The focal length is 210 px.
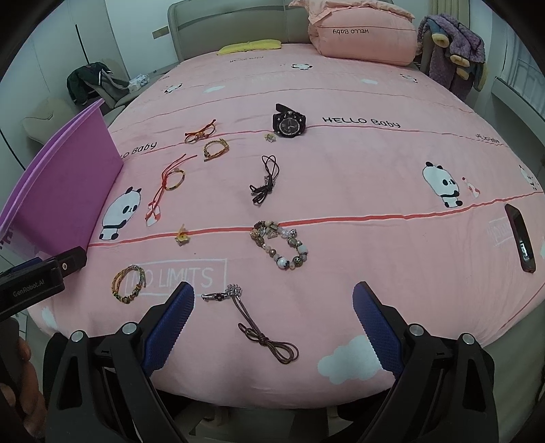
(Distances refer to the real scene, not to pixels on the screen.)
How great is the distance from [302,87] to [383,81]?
0.405 m

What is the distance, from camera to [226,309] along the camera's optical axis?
213mm

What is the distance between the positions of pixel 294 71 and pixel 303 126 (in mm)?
515

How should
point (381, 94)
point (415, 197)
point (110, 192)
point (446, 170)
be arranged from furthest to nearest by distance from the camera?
point (381, 94)
point (110, 192)
point (446, 170)
point (415, 197)

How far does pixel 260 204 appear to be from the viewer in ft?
0.927

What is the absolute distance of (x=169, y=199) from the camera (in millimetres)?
309

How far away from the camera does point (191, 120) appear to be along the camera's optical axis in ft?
1.540

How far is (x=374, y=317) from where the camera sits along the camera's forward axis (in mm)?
86

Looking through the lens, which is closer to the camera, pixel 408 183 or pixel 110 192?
pixel 408 183

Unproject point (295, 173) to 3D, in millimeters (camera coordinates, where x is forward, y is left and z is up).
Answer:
(313, -33, 91)

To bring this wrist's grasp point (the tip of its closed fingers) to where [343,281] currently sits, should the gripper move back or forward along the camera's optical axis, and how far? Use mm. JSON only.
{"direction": "forward", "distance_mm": 87}

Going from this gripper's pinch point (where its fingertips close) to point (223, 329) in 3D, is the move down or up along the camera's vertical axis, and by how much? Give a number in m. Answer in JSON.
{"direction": "down", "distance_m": 0.067}

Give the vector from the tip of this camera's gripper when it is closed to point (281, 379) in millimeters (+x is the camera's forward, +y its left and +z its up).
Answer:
(42, -7, -110)

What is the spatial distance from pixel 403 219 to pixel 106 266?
0.450m

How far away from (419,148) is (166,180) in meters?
0.515

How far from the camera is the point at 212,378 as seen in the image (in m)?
0.174

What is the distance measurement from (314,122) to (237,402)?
19.42 inches

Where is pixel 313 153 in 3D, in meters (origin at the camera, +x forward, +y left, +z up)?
(0.340, -0.069, 0.136)

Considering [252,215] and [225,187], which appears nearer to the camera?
[252,215]

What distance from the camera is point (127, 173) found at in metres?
0.375

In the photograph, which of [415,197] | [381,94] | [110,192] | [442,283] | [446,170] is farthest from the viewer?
[381,94]

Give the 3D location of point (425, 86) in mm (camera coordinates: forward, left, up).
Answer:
(628, -740, 713)

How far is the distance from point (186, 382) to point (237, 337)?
0.275 feet

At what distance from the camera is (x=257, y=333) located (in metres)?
0.197

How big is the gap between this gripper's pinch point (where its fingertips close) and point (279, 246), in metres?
0.119

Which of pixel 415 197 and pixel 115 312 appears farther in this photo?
pixel 415 197

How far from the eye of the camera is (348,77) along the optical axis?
0.609m
